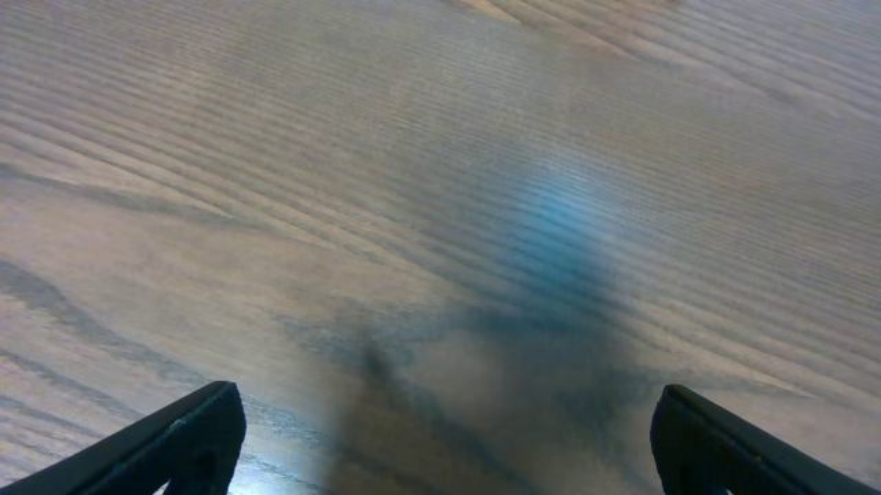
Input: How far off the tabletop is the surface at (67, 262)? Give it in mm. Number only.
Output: 0
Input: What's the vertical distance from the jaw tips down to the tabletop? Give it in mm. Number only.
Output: 88
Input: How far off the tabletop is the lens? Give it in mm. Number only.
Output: 188
